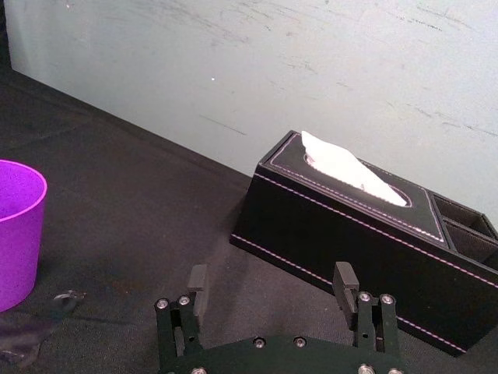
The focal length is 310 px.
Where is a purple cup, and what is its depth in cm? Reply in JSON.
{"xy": [15, 234], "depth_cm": 16.4}
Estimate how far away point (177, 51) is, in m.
0.68
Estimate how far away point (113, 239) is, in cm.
27.3
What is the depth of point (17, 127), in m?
0.37
